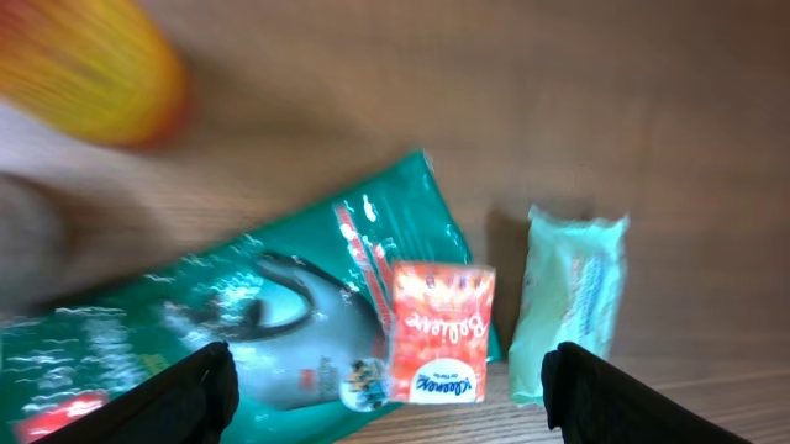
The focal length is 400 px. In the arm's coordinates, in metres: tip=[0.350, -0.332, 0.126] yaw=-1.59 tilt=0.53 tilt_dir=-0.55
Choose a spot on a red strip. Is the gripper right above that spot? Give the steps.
Red strip: pixel (343, 216)
Where the gripper would land: (326, 283)
Gap right in the image ~ 0.009 m
Gap up in the image ~ 0.037 m
Image right, in the arm's axes = (cos(yaw), sin(yaw)) = (cos(-1.59), sin(-1.59)) = (-0.019, -1.000)
Image up, in the arm's axes = (-sin(yaw), cos(yaw)) = (1.000, -0.019)
Move = gap right * image right + gap up * image up = 0.009 * (-0.019, -1.000) + 0.037 * (1.000, -0.019) = (0.037, -0.010) m
Target = tip + move = (0.350, -0.332) + (0.037, -0.010) = (0.387, -0.342) m
Length of the move = sqrt(0.037**2 + (-0.010)**2) = 0.038 m
Lined up (within 0.02 m)? 0.038 >= 0.02, so no
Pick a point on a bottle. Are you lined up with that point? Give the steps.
Bottle: pixel (91, 67)
Where the gripper would land: (326, 283)
Gap right in the image ~ -0.082 m
Gap up in the image ~ 0.081 m
Image right, in the arm's axes = (cos(yaw), sin(yaw)) = (cos(-1.59), sin(-1.59)) = (-0.019, -1.000)
Image up, in the arm's axes = (-sin(yaw), cos(yaw)) = (1.000, -0.019)
Move = gap right * image right + gap up * image up = -0.082 * (-0.019, -1.000) + 0.081 * (1.000, -0.019) = (0.083, 0.080) m
Target = tip + move = (0.350, -0.332) + (0.083, 0.080) = (0.433, -0.252) m
Length of the move = sqrt(0.083**2 + 0.080**2) = 0.115 m
Lined up (within 0.02 m)? 0.115 >= 0.02, so no
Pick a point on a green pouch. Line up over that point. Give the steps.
Green pouch: pixel (574, 276)
Where the gripper would land: (326, 283)
Gap right in the image ~ 0.140 m
Gap up in the image ~ 0.003 m
Image right, in the arm's axes = (cos(yaw), sin(yaw)) = (cos(-1.59), sin(-1.59)) = (-0.019, -1.000)
Image up, in the arm's axes = (-sin(yaw), cos(yaw)) = (1.000, -0.019)
Move = gap right * image right + gap up * image up = 0.140 * (-0.019, -1.000) + 0.003 * (1.000, -0.019) = (0.000, -0.140) m
Target = tip + move = (0.350, -0.332) + (0.000, -0.140) = (0.350, -0.472) m
Length of the move = sqrt(0.000**2 + (-0.140)**2) = 0.140 m
Lined up before moving (within 0.02 m)? 0.140 >= 0.02, so no
